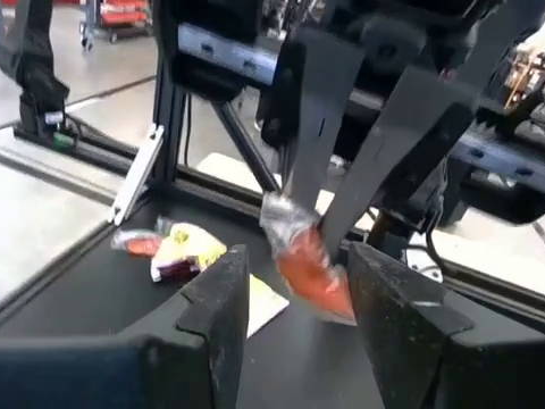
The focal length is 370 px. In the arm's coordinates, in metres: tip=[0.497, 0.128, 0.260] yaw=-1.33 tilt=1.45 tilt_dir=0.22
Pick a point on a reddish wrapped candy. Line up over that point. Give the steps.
Reddish wrapped candy: at (304, 273)
Spot straight below the gripper: (296, 265)
Gap right in the image ≈ 0.003 m
Gap up in the image ≈ 0.001 m
Image right, in the arm's axes = (cos(yaw), sin(yaw)) = (cos(-1.33), sin(-1.33)) = (0.238, -0.971)
Image up, in the arm's axes = (-sin(yaw), cos(yaw)) = (0.971, 0.238)
Move = gap right × image right + gap up × image up = 0.003 × (0.238, -0.971) + 0.001 × (0.971, 0.238) = (0.002, -0.003) m
Target = tip + move = (0.497, 0.128) + (0.002, -0.003) = (0.499, 0.125) m
Distance to move = √(0.002² + (-0.003)²) = 0.004 m
Lined up before moving (within 0.02 m)? 0.004 < 0.02, so yes
